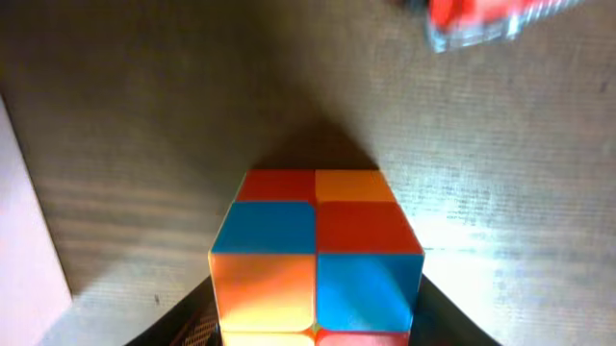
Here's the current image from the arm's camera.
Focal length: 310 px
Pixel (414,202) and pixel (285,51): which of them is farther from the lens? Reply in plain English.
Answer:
Pixel (414,202) lies farther out.
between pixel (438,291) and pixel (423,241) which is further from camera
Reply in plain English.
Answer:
pixel (423,241)
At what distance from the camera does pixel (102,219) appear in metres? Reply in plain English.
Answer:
0.126 metres.
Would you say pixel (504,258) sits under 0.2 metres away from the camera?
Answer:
yes
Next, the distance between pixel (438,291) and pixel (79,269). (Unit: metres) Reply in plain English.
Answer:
Estimated: 0.147 metres.
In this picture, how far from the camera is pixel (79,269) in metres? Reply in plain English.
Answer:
Pixel (79,269) sits about 0.137 metres away.
